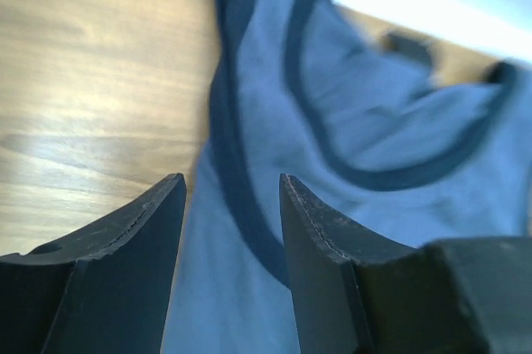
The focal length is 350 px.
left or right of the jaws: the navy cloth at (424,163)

Right, judging by the image.

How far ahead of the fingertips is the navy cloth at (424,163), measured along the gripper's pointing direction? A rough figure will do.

8 centimeters along the approach axis.

